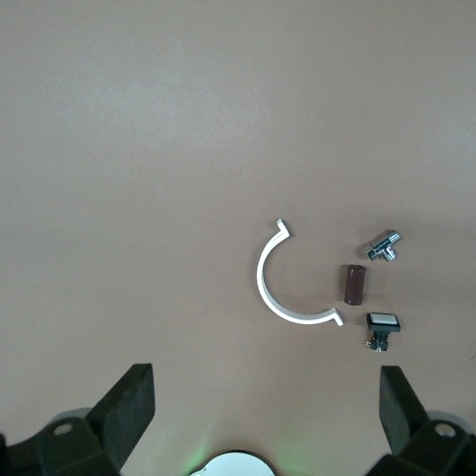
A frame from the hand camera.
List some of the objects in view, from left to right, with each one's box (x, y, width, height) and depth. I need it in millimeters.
white curved plastic part: [257, 219, 86, 107]; 631 mm
dark brown cylinder: [344, 265, 22, 40]; 610 mm

